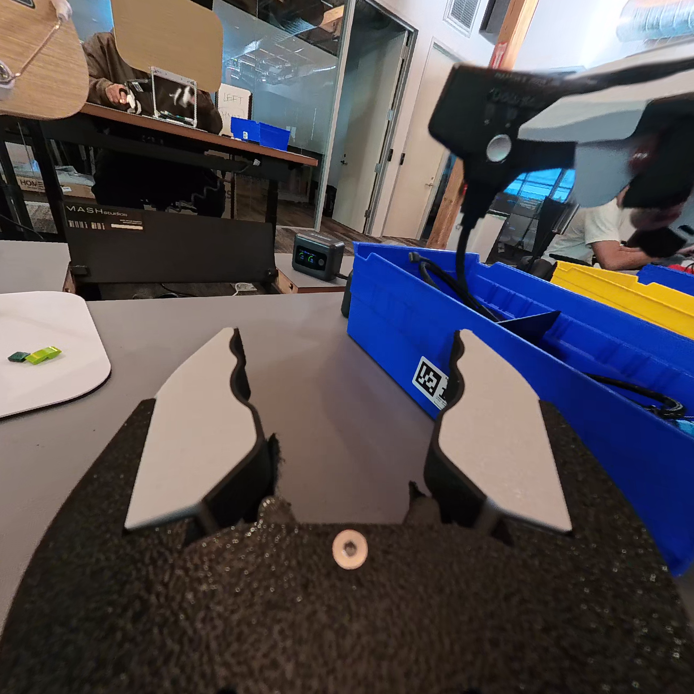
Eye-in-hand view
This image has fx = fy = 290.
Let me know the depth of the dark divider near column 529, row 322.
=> 10.9in.
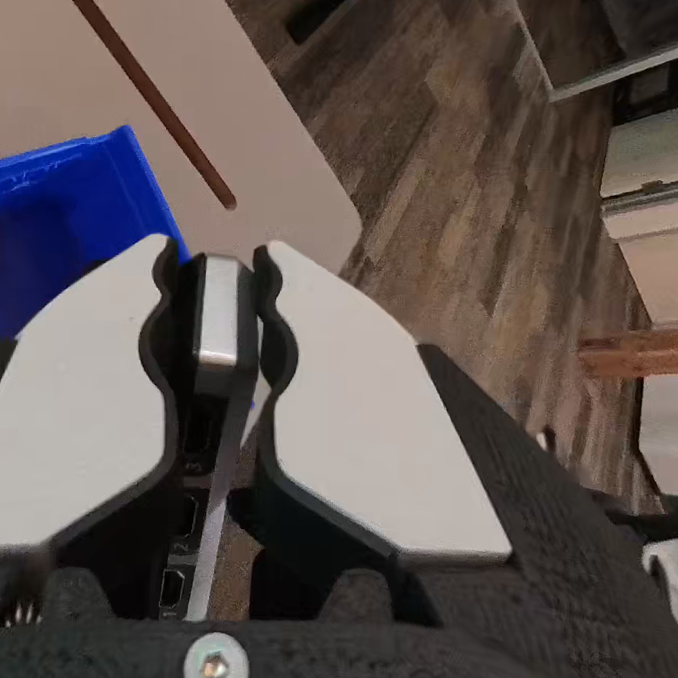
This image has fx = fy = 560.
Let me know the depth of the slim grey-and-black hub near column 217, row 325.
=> 4.4in.
